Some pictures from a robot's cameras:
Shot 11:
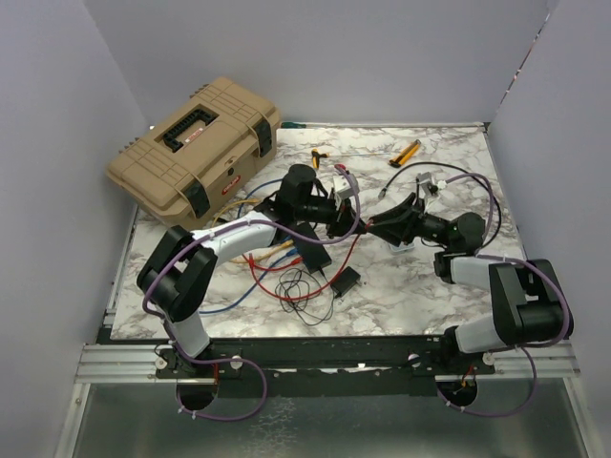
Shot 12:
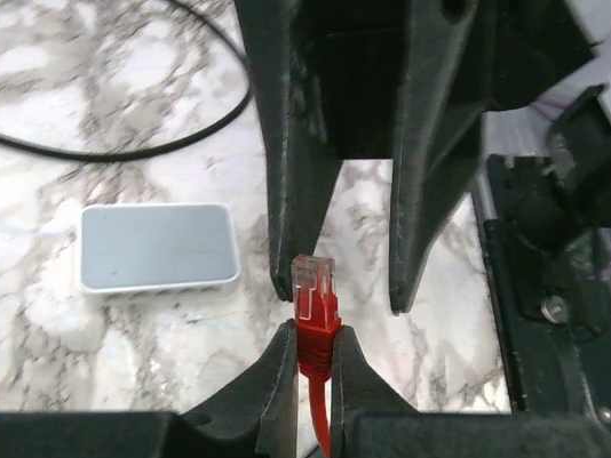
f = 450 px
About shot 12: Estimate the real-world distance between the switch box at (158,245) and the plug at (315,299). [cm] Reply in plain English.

The 3D distance between the switch box at (158,245) and the plug at (315,299) comes to 21.3 cm.

